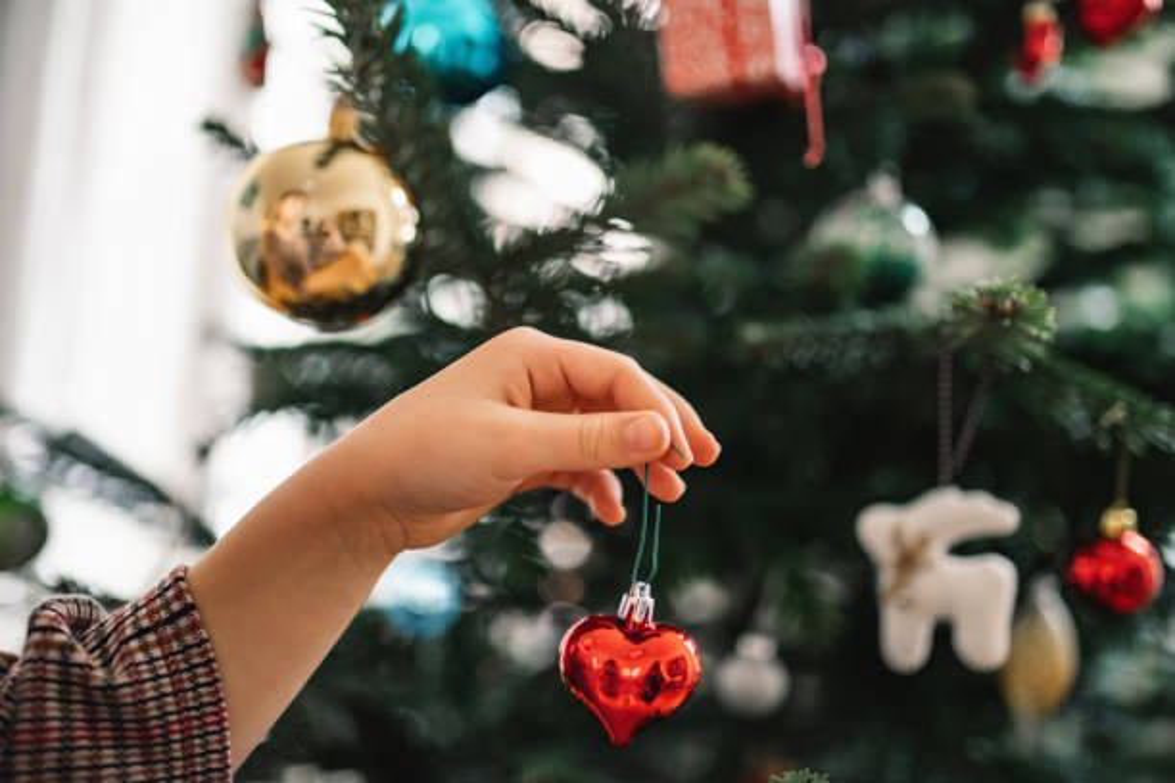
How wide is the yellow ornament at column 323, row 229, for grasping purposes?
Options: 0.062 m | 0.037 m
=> 0.062 m
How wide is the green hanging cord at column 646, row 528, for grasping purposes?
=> 0.005 m
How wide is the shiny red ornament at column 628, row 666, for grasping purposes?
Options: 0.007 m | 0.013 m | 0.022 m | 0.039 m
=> 0.039 m
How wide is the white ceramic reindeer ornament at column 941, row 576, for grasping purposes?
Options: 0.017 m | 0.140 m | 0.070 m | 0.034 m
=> 0.070 m
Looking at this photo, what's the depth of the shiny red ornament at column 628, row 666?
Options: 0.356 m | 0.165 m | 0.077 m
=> 0.356 m
